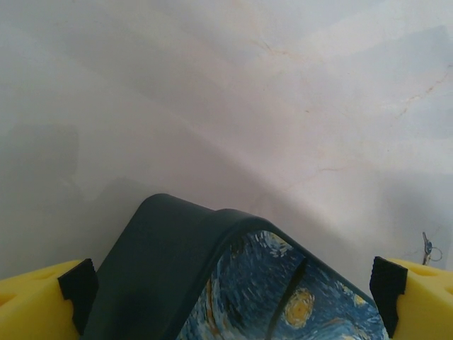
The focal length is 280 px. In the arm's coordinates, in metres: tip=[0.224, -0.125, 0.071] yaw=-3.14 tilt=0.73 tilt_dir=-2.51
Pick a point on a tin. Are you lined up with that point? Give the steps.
Tin: pixel (177, 283)
Going straight down, the gripper lands at: (163, 234)
Gap right in the picture ≈ -0.022 m, ignoring height (the point only appears right of the landing spot because of the viewpoint)
Gap up in the picture ≈ 0.004 m
Picture right, in the arm's axes = (cos(yaw), sin(yaw)) = (cos(-3.14), sin(-3.14)) = (-1.000, -0.002)
Picture up, in the arm's axes = (-sin(yaw), cos(yaw)) = (0.002, -1.000)
Move = gap right × picture right + gap up × picture up = -0.022 × (-1.000, -0.002) + 0.004 × (0.002, -1.000) = (0.022, -0.004) m
New position = tip + move = (0.224, -0.125) + (0.022, -0.004) = (0.246, -0.129) m
Length of the move = √(0.022² + (-0.004)²) = 0.022 m
Lined up (within 0.02 m)? 0.022 ≥ 0.02, so no
